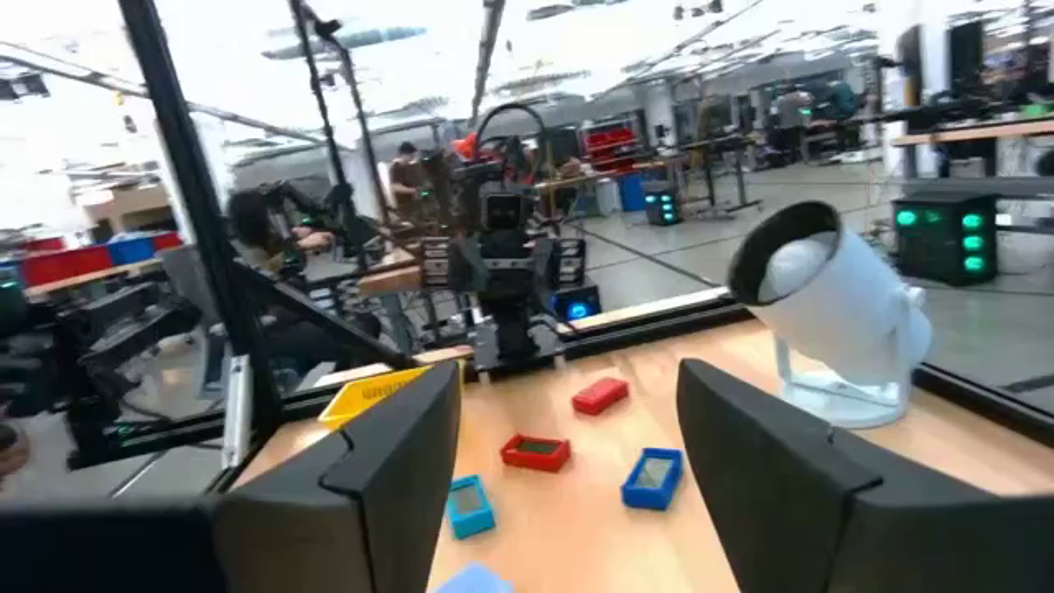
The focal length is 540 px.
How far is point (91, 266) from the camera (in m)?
3.802
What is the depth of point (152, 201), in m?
4.601
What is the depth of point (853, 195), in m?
4.844
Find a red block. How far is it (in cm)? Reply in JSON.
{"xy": [610, 389], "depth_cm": 60.1}
